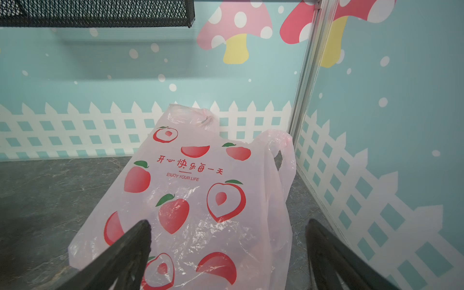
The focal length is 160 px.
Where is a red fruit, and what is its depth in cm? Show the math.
Location: (137, 177)
Edge pixels: (135, 192), (139, 167)
Size in the image = √((139 − 135)² + (192 − 167)²) = 25 px
Actual size ≈ 4.7 cm
Depth = focal length × actual size / size in the image = 160 × 4.7 / 25 = 30.1 cm
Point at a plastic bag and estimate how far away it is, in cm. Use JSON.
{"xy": [206, 186], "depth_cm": 28.9}
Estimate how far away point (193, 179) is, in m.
0.30
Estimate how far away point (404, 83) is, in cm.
25.2
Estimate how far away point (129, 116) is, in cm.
50.8
